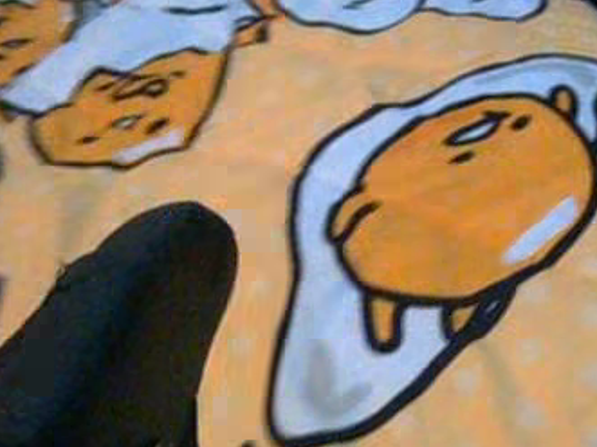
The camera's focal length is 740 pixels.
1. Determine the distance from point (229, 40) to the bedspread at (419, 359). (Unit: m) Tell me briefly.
Estimated: 0.302 m.
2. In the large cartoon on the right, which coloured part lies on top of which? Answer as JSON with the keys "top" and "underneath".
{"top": "orange yolk-like character", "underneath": "white egg-white shape"}
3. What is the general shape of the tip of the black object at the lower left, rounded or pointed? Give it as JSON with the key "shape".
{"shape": "rounded"}
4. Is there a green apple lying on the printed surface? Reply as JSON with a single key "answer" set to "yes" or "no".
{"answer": "no"}
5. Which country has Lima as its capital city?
Peru
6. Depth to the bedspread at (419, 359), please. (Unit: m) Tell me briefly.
About 0.279 m from the camera.
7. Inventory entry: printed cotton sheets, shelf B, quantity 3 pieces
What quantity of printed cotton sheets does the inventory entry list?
3 pieces
